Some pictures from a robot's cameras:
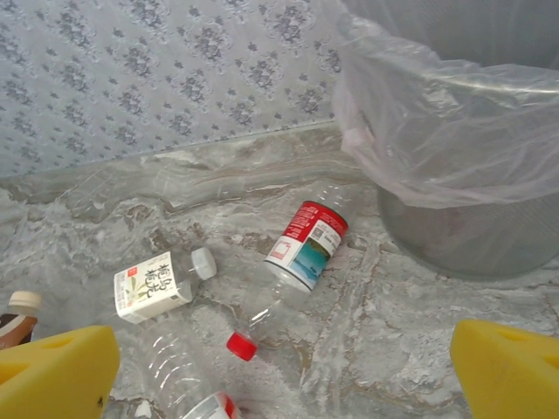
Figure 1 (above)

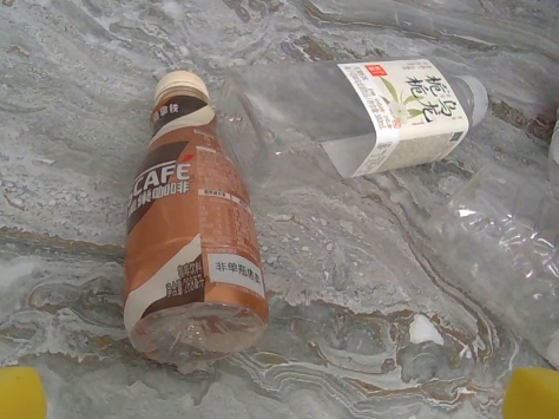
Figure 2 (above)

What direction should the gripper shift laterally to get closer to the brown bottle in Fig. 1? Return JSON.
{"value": "left"}
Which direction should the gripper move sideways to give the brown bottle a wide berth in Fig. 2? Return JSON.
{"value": "right"}
